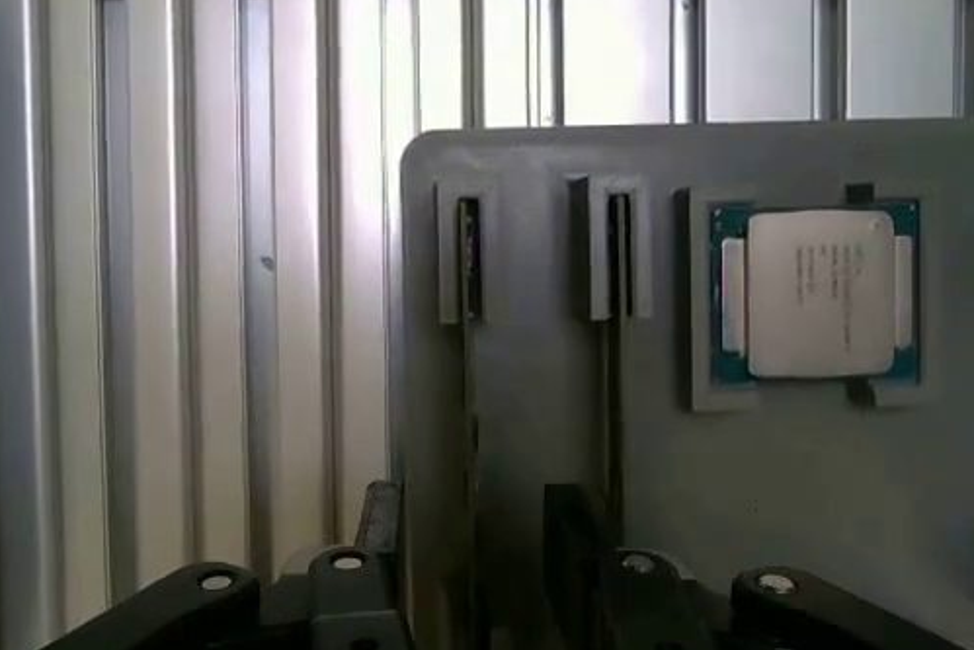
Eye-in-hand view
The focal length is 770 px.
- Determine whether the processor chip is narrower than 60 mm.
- yes
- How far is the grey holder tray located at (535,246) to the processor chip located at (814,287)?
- Roughly 70 mm in a straight line.
